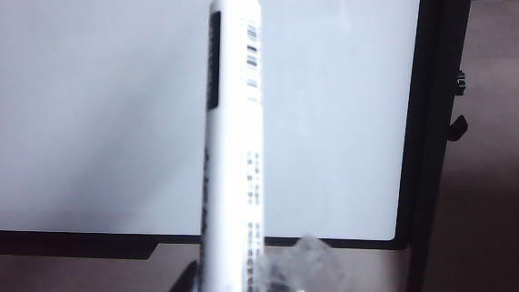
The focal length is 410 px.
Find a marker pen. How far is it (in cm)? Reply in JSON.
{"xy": [234, 129], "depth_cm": 10.3}
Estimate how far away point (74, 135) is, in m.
0.47
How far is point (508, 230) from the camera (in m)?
1.33
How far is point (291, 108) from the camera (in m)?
0.42
